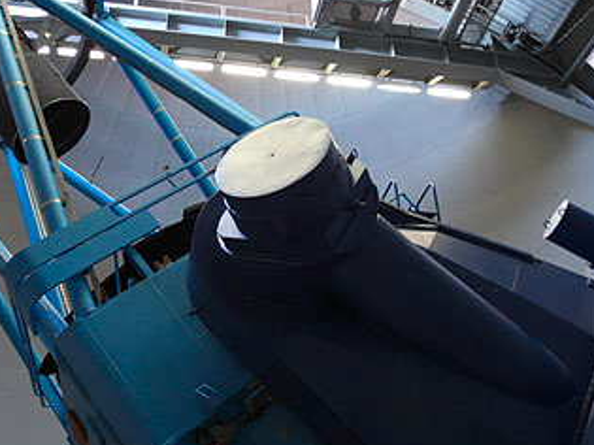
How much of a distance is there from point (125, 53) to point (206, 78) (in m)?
9.41

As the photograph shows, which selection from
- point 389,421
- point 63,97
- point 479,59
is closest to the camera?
point 389,421

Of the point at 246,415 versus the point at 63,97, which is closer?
the point at 246,415

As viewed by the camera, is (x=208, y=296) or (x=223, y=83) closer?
(x=208, y=296)

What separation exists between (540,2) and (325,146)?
12008 millimetres

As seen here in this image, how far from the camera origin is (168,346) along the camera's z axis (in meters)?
4.82

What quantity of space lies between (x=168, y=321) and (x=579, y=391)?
8.89 ft

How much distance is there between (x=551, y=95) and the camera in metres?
14.6

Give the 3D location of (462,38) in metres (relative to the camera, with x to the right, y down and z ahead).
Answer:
(3.55, -3.97, 15.61)

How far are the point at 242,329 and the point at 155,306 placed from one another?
2.58 feet

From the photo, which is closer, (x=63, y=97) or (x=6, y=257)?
(x=6, y=257)

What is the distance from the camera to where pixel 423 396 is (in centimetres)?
427

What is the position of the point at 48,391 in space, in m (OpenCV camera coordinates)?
(-2.35, 1.59, 6.49)

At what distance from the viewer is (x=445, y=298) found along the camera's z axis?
435cm

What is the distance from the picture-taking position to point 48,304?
234 inches

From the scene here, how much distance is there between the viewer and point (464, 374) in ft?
14.4

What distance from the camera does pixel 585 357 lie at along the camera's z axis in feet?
15.5

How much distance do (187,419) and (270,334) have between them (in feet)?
2.51

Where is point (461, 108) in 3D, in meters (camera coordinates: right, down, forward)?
(3.78, -2.65, 16.77)

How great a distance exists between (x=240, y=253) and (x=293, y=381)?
871 mm

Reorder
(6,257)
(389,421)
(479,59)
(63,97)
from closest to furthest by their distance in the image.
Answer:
(389,421) < (6,257) < (63,97) < (479,59)

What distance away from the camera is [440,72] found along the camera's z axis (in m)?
14.9

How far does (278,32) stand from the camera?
14618mm
